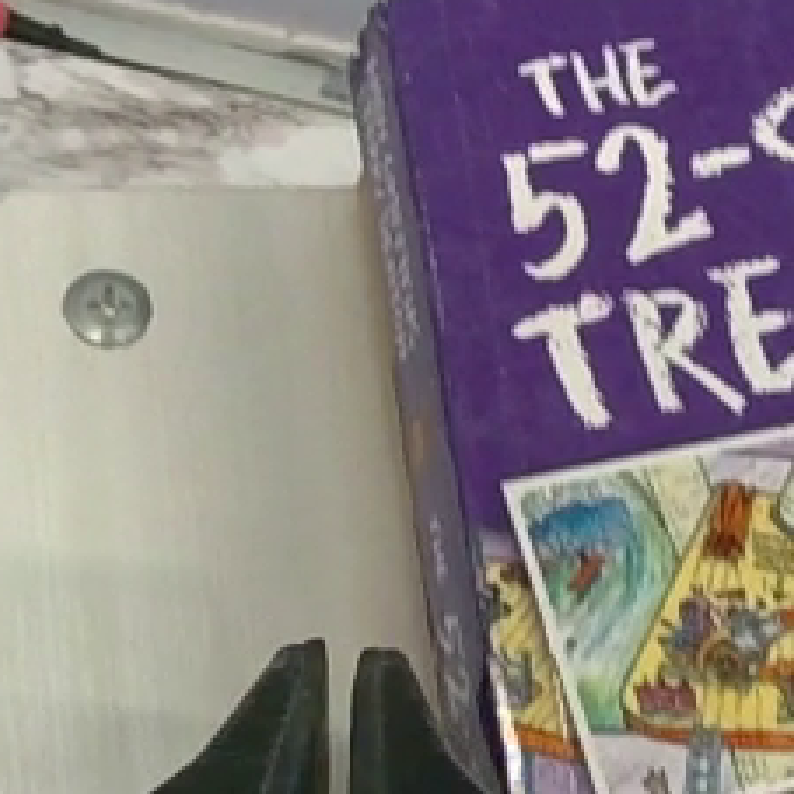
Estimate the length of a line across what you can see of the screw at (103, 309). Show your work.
Real size ≈ 1.2 cm
Edge pixels: (64, 309), (152, 309)
Size in the image = 152 − 64 = 88 px
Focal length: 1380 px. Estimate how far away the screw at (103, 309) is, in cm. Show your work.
Distance from the camera = focal length × real size ÷ size in the image = 1380 × 1.2 ÷ 88 = 18.8 cm
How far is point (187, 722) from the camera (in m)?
0.171
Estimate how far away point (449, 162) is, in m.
0.160
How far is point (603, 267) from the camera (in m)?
0.159
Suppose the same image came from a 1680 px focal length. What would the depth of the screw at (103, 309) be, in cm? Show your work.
Distance from the camera = focal length × real size ÷ size in the image = 1680 × 1.2 ÷ 88 = 22.9 cm
